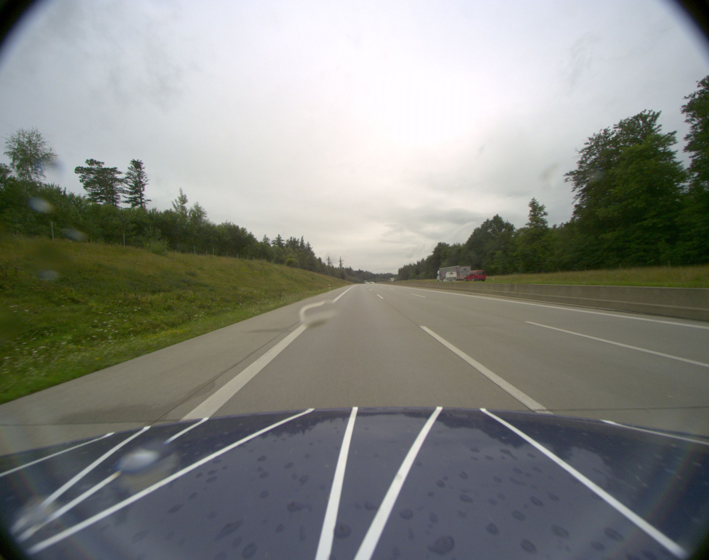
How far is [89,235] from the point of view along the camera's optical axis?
24.6 metres

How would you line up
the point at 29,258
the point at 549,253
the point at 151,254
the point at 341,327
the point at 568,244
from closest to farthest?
the point at 341,327
the point at 29,258
the point at 151,254
the point at 568,244
the point at 549,253

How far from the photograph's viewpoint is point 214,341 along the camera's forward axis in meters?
7.35

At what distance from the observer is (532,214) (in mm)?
67840

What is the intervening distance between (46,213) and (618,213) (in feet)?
243

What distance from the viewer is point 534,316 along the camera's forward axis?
32.6 ft

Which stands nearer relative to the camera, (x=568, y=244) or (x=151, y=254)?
(x=151, y=254)

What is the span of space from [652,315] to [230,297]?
2243 centimetres

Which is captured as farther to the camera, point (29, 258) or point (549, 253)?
point (549, 253)

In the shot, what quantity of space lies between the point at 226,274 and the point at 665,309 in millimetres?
31386

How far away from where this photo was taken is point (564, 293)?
13212 millimetres

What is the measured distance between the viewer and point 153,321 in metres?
10.4

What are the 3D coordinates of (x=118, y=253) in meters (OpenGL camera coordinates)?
(-18.18, 2.23, -19.05)

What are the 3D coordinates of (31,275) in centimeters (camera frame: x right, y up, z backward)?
(-1376, 29, -1054)

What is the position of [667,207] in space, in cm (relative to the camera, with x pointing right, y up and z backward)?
(4798, 1155, -3829)

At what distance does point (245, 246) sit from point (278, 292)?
4519cm

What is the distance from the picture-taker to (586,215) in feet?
173

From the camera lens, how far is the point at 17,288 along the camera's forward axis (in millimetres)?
9322

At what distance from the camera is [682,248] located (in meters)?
36.1

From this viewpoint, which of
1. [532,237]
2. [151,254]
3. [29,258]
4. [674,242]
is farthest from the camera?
[532,237]

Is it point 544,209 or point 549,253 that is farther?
point 544,209

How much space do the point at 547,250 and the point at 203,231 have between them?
81.0 meters

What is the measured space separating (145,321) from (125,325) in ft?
2.88
